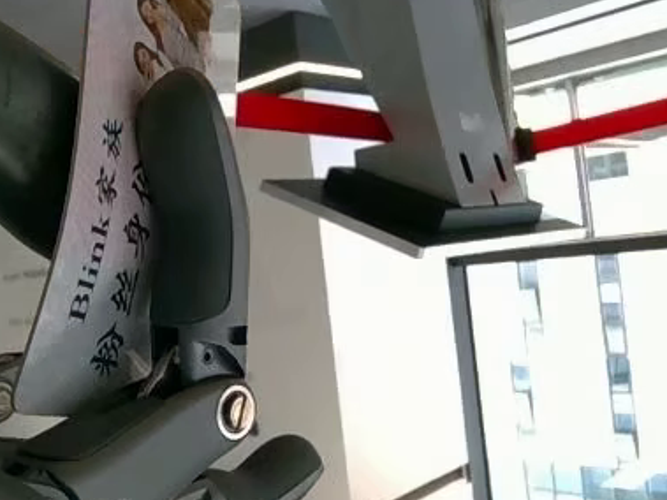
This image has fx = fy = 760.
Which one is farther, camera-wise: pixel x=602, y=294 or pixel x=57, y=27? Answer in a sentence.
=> Seen from the camera, of pixel x=602, y=294 and pixel x=57, y=27 the further one is pixel x=602, y=294.
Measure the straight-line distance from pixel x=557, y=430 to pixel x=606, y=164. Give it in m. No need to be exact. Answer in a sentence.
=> The direct distance between pixel x=557, y=430 and pixel x=606, y=164 works out to 1.2 m.
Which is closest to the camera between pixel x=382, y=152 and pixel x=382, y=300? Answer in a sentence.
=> Between pixel x=382, y=152 and pixel x=382, y=300, the lens is nearest to pixel x=382, y=152.
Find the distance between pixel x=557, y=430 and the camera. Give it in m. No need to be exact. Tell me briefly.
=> The photo places pixel x=557, y=430 at a depth of 3.6 m.
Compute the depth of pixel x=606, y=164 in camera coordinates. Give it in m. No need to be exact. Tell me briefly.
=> In camera coordinates, pixel x=606, y=164 has a depth of 3.4 m.
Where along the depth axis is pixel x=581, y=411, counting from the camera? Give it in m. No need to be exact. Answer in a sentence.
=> The distance from the camera to pixel x=581, y=411 comes out to 3.5 m.
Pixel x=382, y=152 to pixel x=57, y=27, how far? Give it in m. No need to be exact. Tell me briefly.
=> The distance separating pixel x=382, y=152 and pixel x=57, y=27 is roughly 2.1 m.
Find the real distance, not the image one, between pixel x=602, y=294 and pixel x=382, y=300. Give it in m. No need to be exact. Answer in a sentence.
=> Pixel x=382, y=300 lies at a distance from pixel x=602, y=294 of about 0.9 m.
